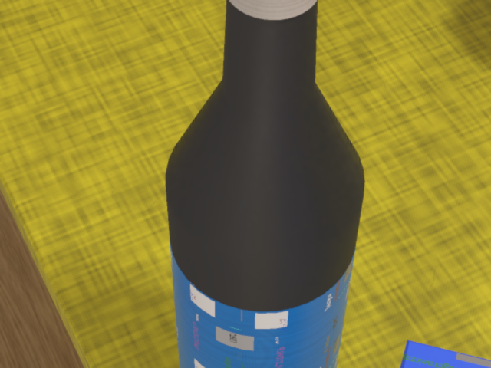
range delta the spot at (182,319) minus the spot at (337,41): -25.0cm
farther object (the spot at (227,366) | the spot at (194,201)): the spot at (227,366)
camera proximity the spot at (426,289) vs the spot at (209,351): the spot at (209,351)
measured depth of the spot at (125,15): 73.8cm
